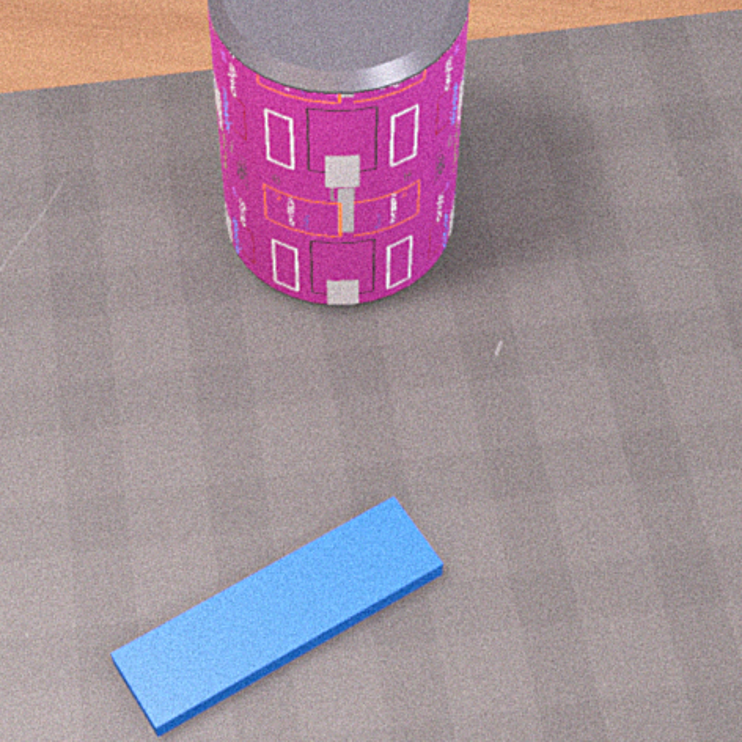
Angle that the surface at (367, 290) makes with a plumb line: 0°
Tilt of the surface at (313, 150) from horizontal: 90°
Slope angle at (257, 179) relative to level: 90°
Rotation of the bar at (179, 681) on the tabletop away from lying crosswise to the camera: 33°
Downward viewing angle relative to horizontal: 57°
